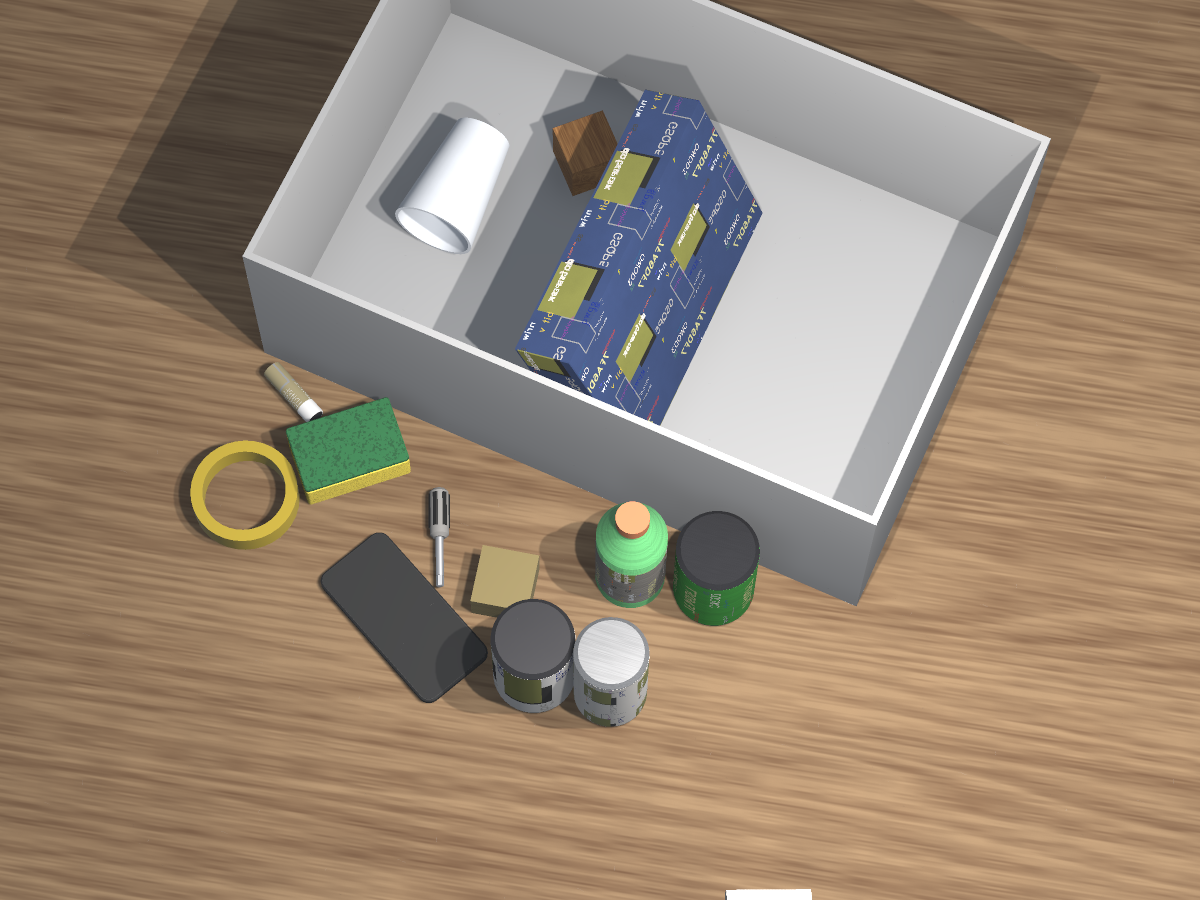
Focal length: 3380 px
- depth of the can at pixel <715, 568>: 2.96 meters
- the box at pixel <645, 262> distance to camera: 3.01 meters
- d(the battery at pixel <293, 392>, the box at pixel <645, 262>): 0.36 meters
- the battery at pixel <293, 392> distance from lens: 3.12 meters
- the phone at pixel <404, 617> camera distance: 3.05 meters
